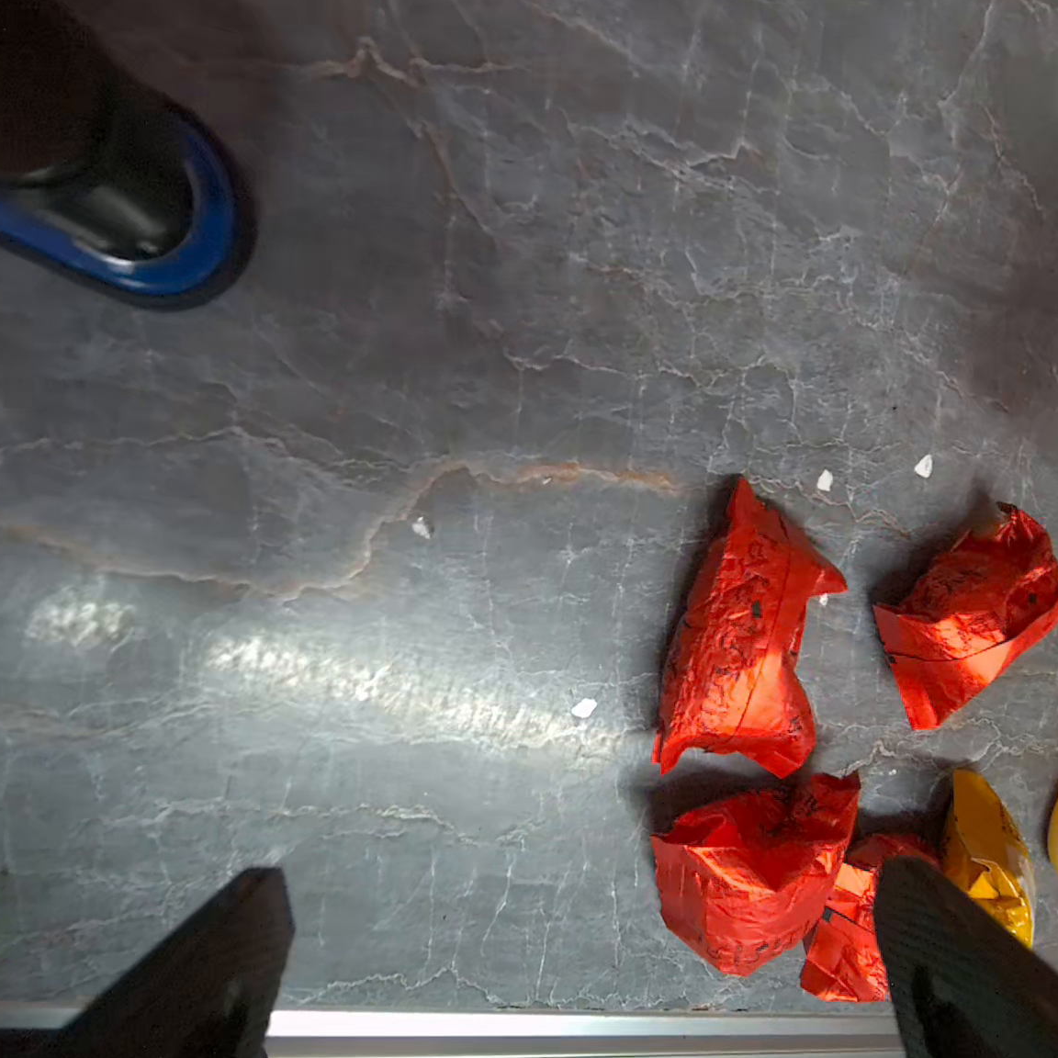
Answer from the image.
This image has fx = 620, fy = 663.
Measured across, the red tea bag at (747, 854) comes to 6.6 cm.
